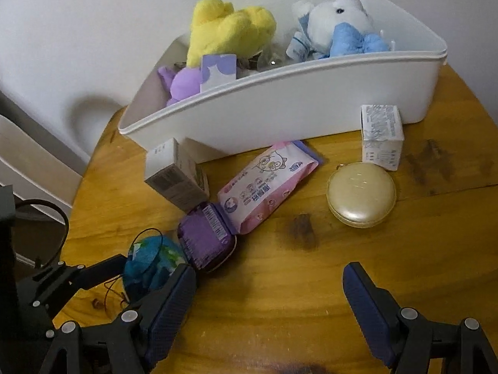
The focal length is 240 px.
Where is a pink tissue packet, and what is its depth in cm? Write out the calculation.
Position in the image: (267, 182)
Endpoints: (224, 221), (306, 145)
Apparent size = √((306 - 224)² + (221 - 145)²) = 112 px
Physical size ≈ 9.5 cm
Depth = focal length · physical size / apparent size = 240 · 9.5 / 112 = 20.4 cm
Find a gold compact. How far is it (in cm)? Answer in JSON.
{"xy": [361, 197], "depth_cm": 16.6}
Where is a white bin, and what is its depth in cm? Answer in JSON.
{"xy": [305, 101], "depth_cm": 17.0}
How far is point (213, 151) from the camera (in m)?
0.224
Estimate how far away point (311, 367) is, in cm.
12.6
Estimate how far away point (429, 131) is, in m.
0.181
